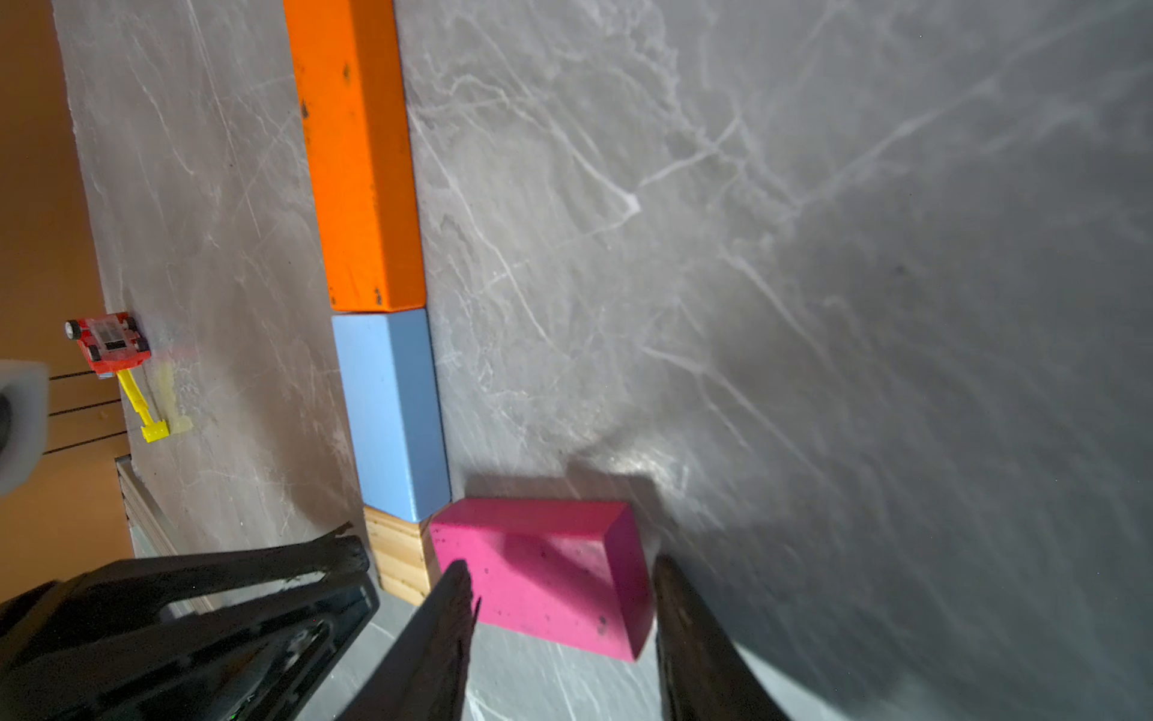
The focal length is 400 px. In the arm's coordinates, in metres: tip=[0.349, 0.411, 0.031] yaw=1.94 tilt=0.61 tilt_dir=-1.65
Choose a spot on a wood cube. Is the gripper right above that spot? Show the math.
Wood cube: pixel (400, 556)
Where the gripper would land: (566, 582)
Gap right in the image ≈ -0.063 m
Gap up in the image ≈ -0.019 m, after correcting for the viewing angle (in raw pixels, the point is above the landing spot)
Image right, in the arm's axes = (cos(yaw), sin(yaw)) = (cos(1.94), sin(1.94)) = (-0.361, 0.933)
Image up, in the arm's axes = (-sin(yaw), cos(yaw)) = (-0.933, -0.361)
Move = gap right × image right + gap up × image up = -0.063 × (-0.361, 0.933) + (-0.019) × (-0.933, -0.361) = (0.040, -0.052) m
Goal = tip + move = (0.349, 0.411) + (0.040, -0.052) = (0.389, 0.359) m
Length of the move = √(0.040² + (-0.052)²) = 0.066 m
Lined up (within 0.02 m)? 0.066 ≥ 0.02, so no
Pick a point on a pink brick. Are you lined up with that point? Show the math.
Pink brick: pixel (548, 574)
Where the gripper would land: (566, 582)
Gap right in the image ≈ -0.005 m
Gap up in the image ≈ 0.001 m
Image right, in the arm's axes = (cos(yaw), sin(yaw)) = (cos(1.94), sin(1.94)) = (-0.361, 0.933)
Image up, in the arm's axes = (-sin(yaw), cos(yaw)) = (-0.933, -0.361)
Move = gap right × image right + gap up × image up = -0.005 × (-0.361, 0.933) + 0.001 × (-0.933, -0.361) = (0.001, -0.005) m
Goal = tip + move = (0.349, 0.411) + (0.001, -0.005) = (0.350, 0.406) m
Length of the move = √(0.001² + (-0.005)²) = 0.005 m
Lined up (within 0.02 m)? 0.005 < 0.02, so yes
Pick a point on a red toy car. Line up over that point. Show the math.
Red toy car: pixel (108, 340)
Where the gripper would land: (566, 582)
Gap right in the image ≈ -0.368 m
Gap up in the image ≈ 0.016 m
Image right, in the arm's axes = (cos(yaw), sin(yaw)) = (cos(1.94), sin(1.94)) = (-0.361, 0.933)
Image up, in the arm's axes = (-sin(yaw), cos(yaw)) = (-0.933, -0.361)
Move = gap right × image right + gap up × image up = -0.368 × (-0.361, 0.933) + 0.016 × (-0.933, -0.361) = (0.118, -0.349) m
Goal = tip + move = (0.349, 0.411) + (0.118, -0.349) = (0.467, 0.062) m
Length of the move = √(0.118² + (-0.349)²) = 0.368 m
Lined up before the move (within 0.02 m)? 0.368 ≥ 0.02, so no
